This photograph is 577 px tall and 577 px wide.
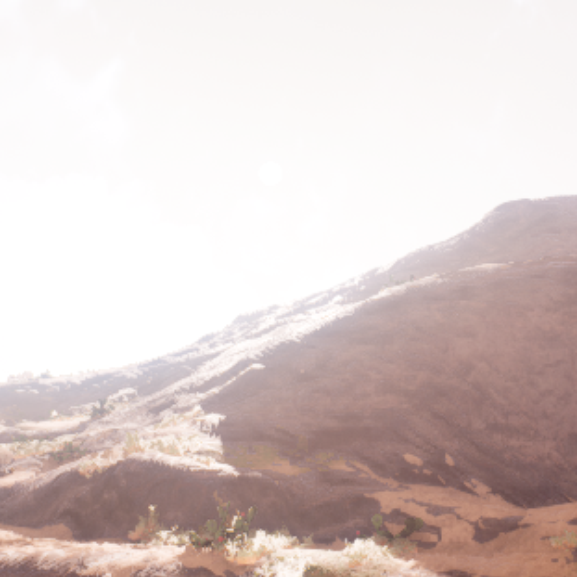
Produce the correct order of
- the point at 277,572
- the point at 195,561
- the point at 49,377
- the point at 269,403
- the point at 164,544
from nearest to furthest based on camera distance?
the point at 277,572
the point at 195,561
the point at 164,544
the point at 269,403
the point at 49,377

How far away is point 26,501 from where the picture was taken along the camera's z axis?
12804mm

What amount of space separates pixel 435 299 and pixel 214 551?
38.2ft

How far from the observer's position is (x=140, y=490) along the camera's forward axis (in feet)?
38.0

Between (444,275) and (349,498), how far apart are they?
1116cm

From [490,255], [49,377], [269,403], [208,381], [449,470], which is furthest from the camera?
[49,377]

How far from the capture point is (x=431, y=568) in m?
7.50

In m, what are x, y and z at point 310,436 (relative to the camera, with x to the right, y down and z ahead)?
(0.57, 3.06, 13.41)

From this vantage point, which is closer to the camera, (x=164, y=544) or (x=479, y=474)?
(x=164, y=544)

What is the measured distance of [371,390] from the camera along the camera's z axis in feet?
48.6

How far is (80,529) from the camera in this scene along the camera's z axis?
449 inches

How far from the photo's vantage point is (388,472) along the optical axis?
12.0 meters

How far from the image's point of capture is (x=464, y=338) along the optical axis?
16.3m

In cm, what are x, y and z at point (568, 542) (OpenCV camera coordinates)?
(354, 313, 773)

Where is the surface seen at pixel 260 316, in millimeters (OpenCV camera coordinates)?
(-1605, 1639, 40608)

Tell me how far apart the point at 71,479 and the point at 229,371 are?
655cm

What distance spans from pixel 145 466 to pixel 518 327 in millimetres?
10072

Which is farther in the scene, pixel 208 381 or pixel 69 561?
pixel 208 381

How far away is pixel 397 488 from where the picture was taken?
11220 millimetres

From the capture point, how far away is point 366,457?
12433mm

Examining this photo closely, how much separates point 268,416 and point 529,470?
585 centimetres

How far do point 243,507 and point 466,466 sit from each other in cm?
447

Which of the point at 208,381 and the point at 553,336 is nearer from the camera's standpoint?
the point at 553,336
